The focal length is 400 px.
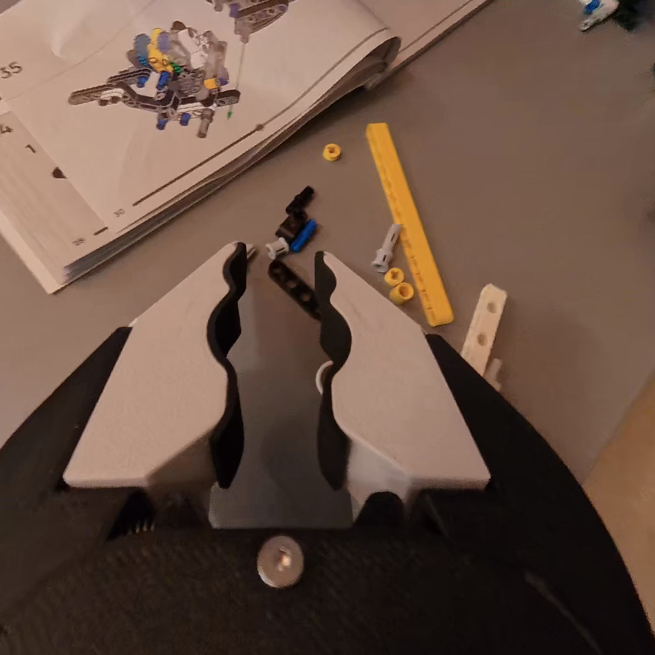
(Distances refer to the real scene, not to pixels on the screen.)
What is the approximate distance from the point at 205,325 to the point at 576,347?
17.4 centimetres

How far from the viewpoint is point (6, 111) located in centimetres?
14.7

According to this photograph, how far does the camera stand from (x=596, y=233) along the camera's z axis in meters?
0.21

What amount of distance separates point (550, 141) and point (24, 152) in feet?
0.86

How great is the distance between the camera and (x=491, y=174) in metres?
0.21

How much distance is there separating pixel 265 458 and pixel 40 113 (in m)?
0.17

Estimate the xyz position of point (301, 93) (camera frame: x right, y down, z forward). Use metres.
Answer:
(-0.013, -0.107, 0.170)

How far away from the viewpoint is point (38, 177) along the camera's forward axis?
0.471 feet

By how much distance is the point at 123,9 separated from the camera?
159mm

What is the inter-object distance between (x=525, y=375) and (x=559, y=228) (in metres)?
0.08

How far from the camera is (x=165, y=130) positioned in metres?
0.16

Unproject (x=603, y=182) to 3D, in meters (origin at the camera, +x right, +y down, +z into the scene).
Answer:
(0.148, -0.081, 0.225)

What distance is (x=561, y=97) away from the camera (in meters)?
0.23

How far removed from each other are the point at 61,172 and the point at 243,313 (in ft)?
0.31

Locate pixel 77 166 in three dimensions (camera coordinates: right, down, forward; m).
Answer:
(-0.104, -0.067, 0.147)

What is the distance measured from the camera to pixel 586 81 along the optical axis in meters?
0.24

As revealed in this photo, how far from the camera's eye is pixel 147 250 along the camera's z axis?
15.4 cm
